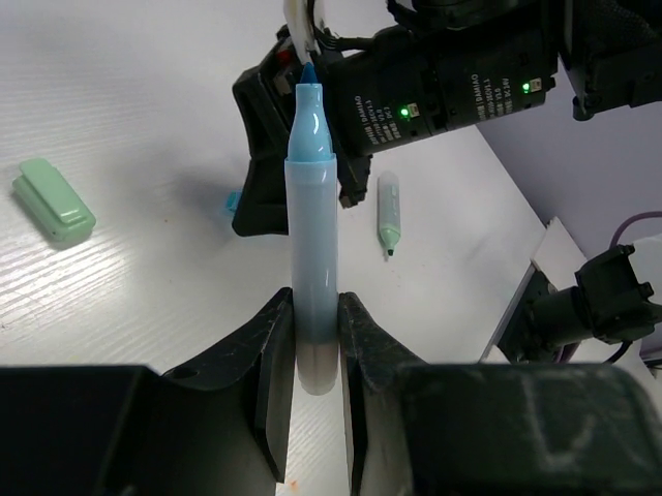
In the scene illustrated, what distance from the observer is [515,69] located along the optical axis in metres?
0.184

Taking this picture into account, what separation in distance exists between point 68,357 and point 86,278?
4.3 centimetres

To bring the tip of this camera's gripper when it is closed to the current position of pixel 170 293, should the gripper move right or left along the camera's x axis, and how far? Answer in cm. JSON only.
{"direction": "left", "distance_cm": 9.5}

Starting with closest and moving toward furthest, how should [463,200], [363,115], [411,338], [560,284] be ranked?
[363,115]
[411,338]
[463,200]
[560,284]

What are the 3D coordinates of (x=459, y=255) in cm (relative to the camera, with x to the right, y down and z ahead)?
(14.7, 0.2, 47.2)

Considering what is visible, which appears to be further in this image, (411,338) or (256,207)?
(411,338)

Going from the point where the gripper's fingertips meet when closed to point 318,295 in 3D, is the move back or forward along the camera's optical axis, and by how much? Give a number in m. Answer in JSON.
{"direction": "back", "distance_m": 0.029}

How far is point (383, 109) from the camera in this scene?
8.16 inches

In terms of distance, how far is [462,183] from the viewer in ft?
1.819

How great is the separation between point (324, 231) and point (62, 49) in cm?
27.3

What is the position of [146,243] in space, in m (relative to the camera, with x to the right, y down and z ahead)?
(-0.117, -0.007, 0.251)

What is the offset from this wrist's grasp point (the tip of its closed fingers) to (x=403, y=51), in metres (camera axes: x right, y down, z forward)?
(0.040, -0.116, 0.047)

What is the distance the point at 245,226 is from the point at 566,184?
0.627m

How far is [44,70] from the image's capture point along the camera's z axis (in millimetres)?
256

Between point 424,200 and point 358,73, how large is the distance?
0.286 m

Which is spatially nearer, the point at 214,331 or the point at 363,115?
the point at 363,115

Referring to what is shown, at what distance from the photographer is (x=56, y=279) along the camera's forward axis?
213 mm

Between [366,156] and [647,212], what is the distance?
62.0 cm

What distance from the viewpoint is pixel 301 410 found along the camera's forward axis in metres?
0.109

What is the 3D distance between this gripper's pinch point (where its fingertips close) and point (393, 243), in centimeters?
24.8

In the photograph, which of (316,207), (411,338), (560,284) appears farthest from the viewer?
(560,284)

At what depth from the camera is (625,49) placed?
0.525 ft

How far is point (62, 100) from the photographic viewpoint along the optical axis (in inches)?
10.06

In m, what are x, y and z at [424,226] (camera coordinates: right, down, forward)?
(0.101, -0.030, 0.451)

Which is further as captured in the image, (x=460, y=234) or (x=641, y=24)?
(x=460, y=234)

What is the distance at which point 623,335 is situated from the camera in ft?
1.362

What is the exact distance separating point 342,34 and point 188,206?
14.41 inches
